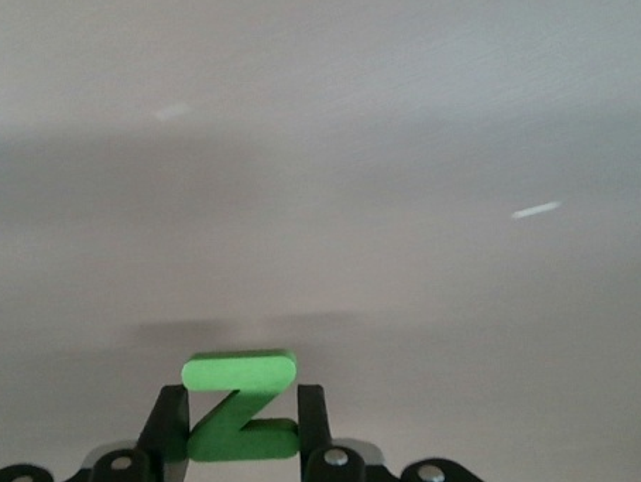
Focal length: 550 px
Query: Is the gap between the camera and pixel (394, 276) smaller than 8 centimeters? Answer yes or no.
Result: no
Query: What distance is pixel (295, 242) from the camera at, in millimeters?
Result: It's about 192 millimeters away.
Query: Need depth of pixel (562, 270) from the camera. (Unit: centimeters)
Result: It's 20.9 centimeters away.
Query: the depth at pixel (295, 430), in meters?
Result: Maybe 0.157 meters.
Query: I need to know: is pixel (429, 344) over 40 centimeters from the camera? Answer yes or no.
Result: no
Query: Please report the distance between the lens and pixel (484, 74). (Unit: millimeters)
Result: 190 millimeters from the camera.
